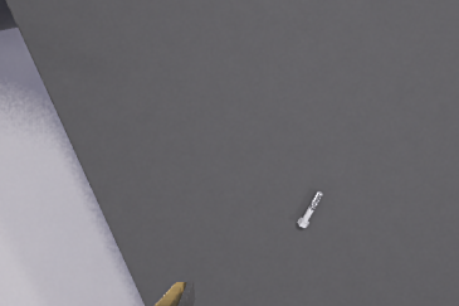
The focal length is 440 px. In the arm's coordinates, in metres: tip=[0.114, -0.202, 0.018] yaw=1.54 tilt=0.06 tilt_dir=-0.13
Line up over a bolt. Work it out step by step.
Bolt: at (309, 210)
Spot straight below the gripper: (325, 147)
Offset right in the picture ~ -0.006 m
Offset up in the picture ~ -0.031 m
Picture right, in the arm's axes = (cos(yaw), sin(yaw)) = (cos(1.54), sin(1.54)) = (0.031, 1.000)
Picture up, in the arm's axes = (-sin(yaw), cos(yaw)) = (-1.000, 0.031)
Move = offset right * picture right + offset up * picture up = -0.006 * (0.031, 1.000) + (-0.031) * (-1.000, 0.031) = (0.031, -0.007) m
Goal = tip + move = (0.114, -0.202) + (0.031, -0.007) = (0.145, -0.209) m
Length of the move = sqrt(0.031**2 + (-0.007)**2) = 0.032 m
Lined up already (within 0.02 m)? 0.032 >= 0.02, so no
